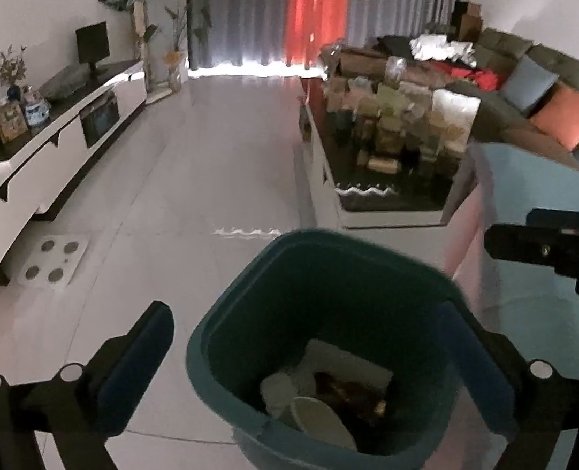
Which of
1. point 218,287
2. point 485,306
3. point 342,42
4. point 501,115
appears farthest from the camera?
point 342,42

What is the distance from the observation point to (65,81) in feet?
5.006

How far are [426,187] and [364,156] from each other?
0.231 m

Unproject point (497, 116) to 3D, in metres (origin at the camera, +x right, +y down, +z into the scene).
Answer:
(1.217, -0.679, 1.562)

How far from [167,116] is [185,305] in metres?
1.836

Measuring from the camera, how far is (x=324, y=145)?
111.6 centimetres

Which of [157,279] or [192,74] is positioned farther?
[192,74]

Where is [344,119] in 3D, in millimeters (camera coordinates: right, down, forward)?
(199, -421, 1142)

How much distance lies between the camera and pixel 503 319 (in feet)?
0.607

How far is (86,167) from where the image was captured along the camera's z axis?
1.701 meters

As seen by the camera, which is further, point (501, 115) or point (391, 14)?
point (391, 14)

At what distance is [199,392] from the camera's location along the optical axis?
0.193 m

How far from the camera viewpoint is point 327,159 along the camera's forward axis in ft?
3.414

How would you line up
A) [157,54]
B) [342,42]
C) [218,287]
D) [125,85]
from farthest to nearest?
[342,42], [157,54], [125,85], [218,287]

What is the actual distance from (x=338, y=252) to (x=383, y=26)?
3696mm

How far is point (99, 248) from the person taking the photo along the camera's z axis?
1244 mm

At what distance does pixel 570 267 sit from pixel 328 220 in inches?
37.30

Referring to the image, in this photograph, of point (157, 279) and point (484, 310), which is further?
point (157, 279)

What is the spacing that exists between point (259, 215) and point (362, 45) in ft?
9.246

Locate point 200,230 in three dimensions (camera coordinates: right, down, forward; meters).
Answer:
(-0.381, -0.015, 1.377)

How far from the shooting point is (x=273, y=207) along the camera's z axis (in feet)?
4.971

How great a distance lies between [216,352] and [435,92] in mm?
1112

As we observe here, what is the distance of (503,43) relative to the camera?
2.058 m
